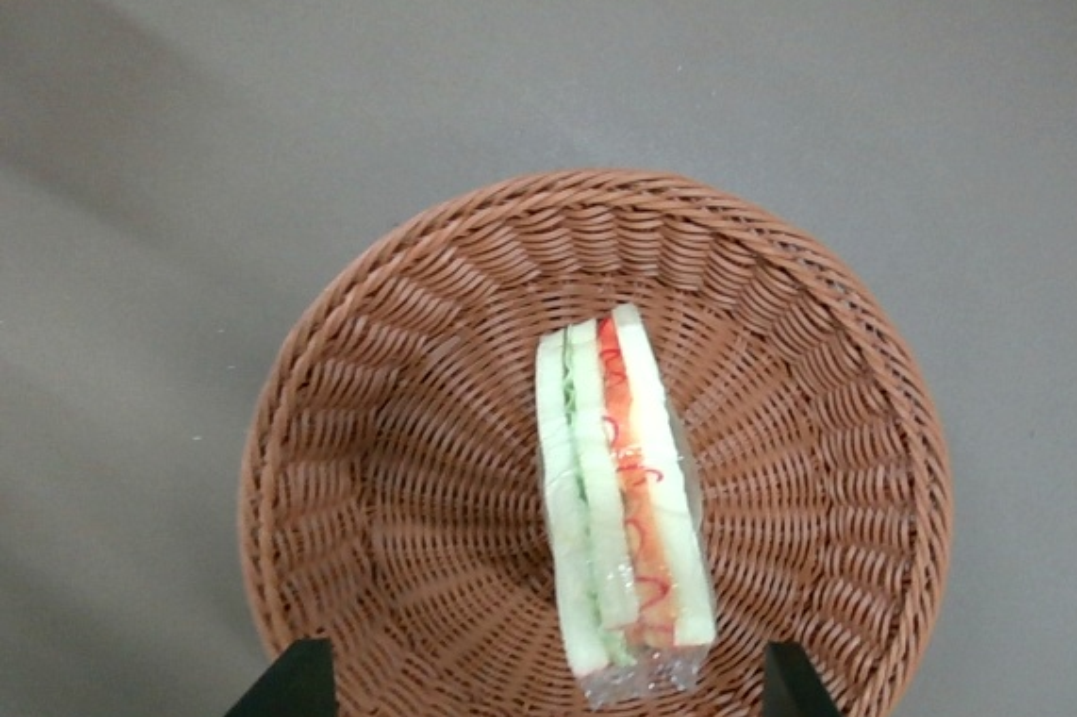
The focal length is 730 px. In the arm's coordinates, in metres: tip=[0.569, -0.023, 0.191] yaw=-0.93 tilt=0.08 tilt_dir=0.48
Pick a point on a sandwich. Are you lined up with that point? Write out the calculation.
Sandwich: at (623, 504)
Where the gripper would land: (567, 558)
Error right in the image ≈ 0.019 m
Error up in the image ≈ 0.017 m
Image right, in the arm's axes = (cos(yaw), sin(yaw)) = (cos(-0.93), sin(-0.93)) = (0.598, -0.802)
Image up, in the arm's axes = (-sin(yaw), cos(yaw)) = (0.802, 0.598)
Move = error right × image right + error up × image up = 0.019 × (0.598, -0.802) + 0.017 × (0.802, 0.598) = (0.025, -0.005) m
New position = tip + move = (0.569, -0.023) + (0.025, -0.005) = (0.594, -0.028) m
Distance to move = √(0.025² + (-0.005)²) = 0.025 m
Lined up (within 0.02 m)? 0.025 ≥ 0.02, so no
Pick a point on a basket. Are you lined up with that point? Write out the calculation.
Basket: at (380, 448)
Where the gripper would land: (567, 558)
Error right in the image ≈ -0.090 m
Error up in the image ≈ 0.026 m
Image right, in the arm's axes = (cos(yaw), sin(yaw)) = (cos(-0.93), sin(-0.93)) = (0.598, -0.802)
Image up, in the arm's axes = (-sin(yaw), cos(yaw)) = (0.802, 0.598)
Move = error right × image right + error up × image up = -0.090 × (0.598, -0.802) + 0.026 × (0.802, 0.598) = (-0.033, 0.088) m
New position = tip + move = (0.569, -0.023) + (-0.033, 0.088) = (0.536, 0.065) m
Distance to move = √((-0.033)² + 0.088²) = 0.094 m
Lined up (within 0.02 m)? 0.094 ≥ 0.02, so no
